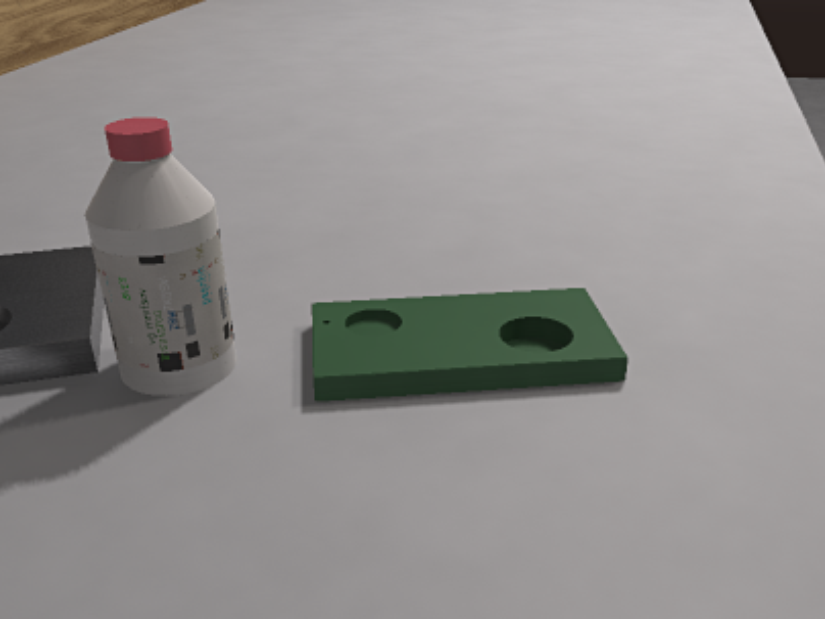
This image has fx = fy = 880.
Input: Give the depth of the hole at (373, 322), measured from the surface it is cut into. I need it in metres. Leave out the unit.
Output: 0.007
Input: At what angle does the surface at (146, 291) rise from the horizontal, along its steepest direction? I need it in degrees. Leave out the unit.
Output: 90
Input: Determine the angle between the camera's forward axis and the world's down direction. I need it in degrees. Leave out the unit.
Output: 63
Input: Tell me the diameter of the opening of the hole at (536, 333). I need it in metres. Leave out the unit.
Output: 0.042
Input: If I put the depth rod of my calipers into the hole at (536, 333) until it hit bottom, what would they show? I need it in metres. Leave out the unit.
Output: 0.014
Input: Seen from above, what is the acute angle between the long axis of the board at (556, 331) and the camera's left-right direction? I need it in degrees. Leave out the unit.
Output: 6
